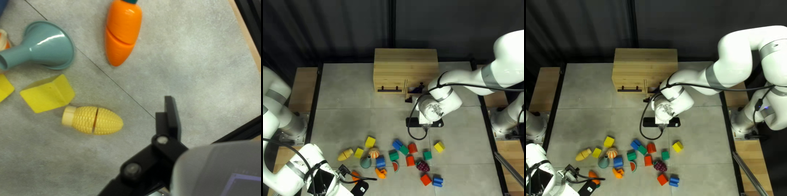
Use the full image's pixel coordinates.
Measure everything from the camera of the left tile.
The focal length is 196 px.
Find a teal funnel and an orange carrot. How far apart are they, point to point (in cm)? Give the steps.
Teal funnel: at (52, 45), depth: about 20.0 cm
Orange carrot: at (125, 23), depth: about 18.7 cm
Offset across the image: about 7.8 cm
Depth offset = 20.0 - 18.7 = 1.3 cm
Distance = sqrt(offset across the image^2 + depth offset^2) = sqrt(7.8^2 + 1.3^2) = 7.9 cm
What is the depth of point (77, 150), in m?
0.318
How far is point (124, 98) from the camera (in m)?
0.273
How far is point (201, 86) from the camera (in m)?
0.277
